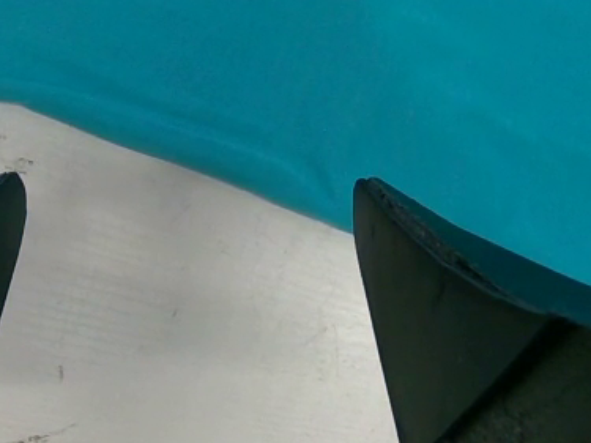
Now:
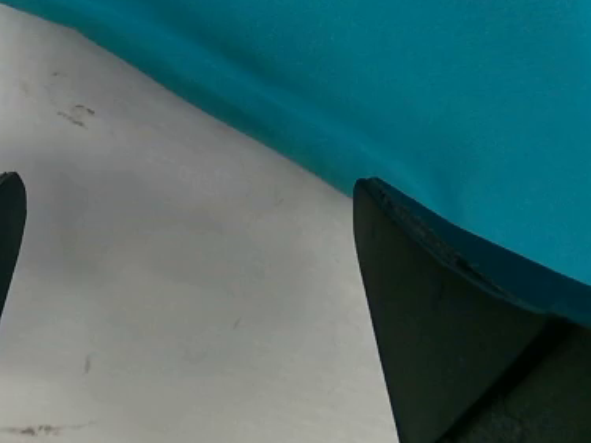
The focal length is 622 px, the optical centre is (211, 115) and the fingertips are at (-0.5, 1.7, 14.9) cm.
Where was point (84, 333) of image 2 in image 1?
[51, 341]
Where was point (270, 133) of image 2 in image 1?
[178, 154]
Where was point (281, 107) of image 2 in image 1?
[180, 133]
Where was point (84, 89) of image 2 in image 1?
[23, 145]
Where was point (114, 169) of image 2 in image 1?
[55, 203]
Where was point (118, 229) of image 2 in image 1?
[65, 250]
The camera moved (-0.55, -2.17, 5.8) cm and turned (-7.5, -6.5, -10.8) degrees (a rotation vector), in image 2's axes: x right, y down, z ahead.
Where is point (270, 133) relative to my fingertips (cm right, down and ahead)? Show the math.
Same point in image 1: (178, 154)
Lens distortion: small
Without the rotation = (178, 154) rotated by (7.5, 6.5, 10.8) degrees = (249, 73)
Parallax in y = 73 - 133 = -60 px
Pixels from centre = 73 - 115 = -42 px
Depth = (focal length × move down - pixels from centre × move ahead) / parallax = (622 × (-2.17) - (-42) × 5.8) / (-60) = (-1349.74 - (-243.6)) / (-60) = -1106.14 / (-60) = 18.4 cm
Right of the camera = (x - centre x) × depth / focal length = (270 - 211) × 18.4 / 622 = 1.7 cm
Down from the camera = (y - centre y) × depth / focal length = (133 - 115) × 18.4 / 622 = 0.5 cm
Offset = (right, down, depth) - fingertips = (1.7, 0.5, 18.4) - (-0.5, 1.7, 14.9) = (2.2, -1.2, 3.5) cm
Between the fingers? no
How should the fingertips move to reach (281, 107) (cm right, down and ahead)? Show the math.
Same point in image 1: (180, 133)
Lens distortion: small
Without the rotation = (180, 133) rotated by (7.5, 6.5, 10.8) degrees = (255, 52)
Parallax in y = 52 - 107 = -55 px
Pixels from centre = 52 - 115 = -63 px
Depth = (focal length × move down - pixels from centre × move ahead) / parallax = (622 × (-2.17) - (-63) × 5.8) / (-55) = (-1349.74 - (-365.4)) / (-55) = -984.34 / (-55) = 17.9 cm
Right of the camera = (x - centre x) × depth / focal length = (281 - 211) × 17.9 / 622 = 2.0 cm
Down from the camera = (y - centre y) × depth / focal length = (107 - 115) × 17.9 / 622 = -0.2 cm
Offset = (right, down, depth) - fingertips = (2.0, -0.2, 17.9) - (-0.5, 1.7, 14.9) = (2.5, -1.9, 3.0) cm
Between the fingers? no
